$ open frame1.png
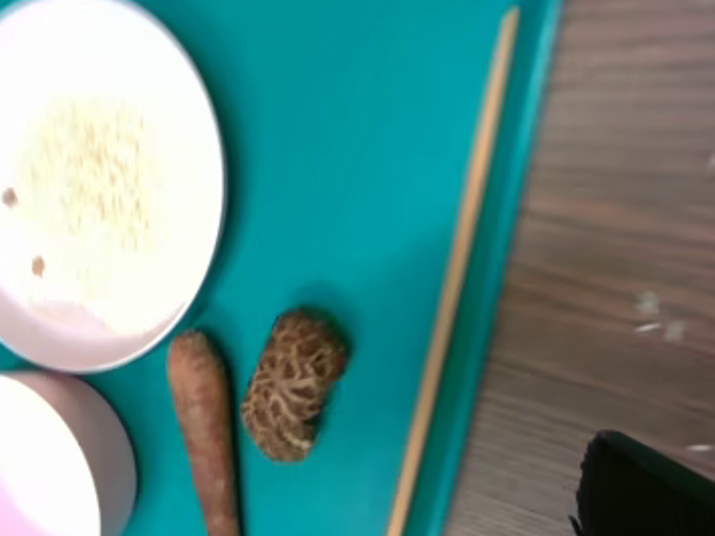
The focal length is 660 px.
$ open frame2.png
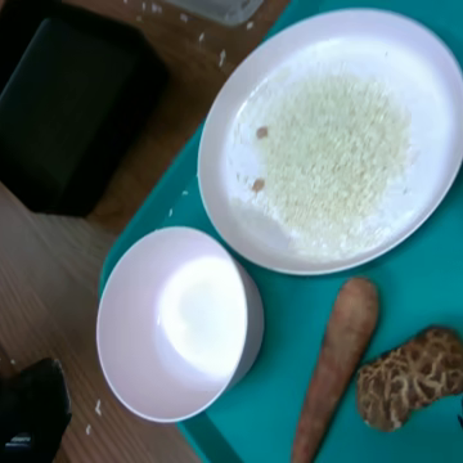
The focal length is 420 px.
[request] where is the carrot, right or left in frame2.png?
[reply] right
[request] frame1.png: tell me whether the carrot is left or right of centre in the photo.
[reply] left
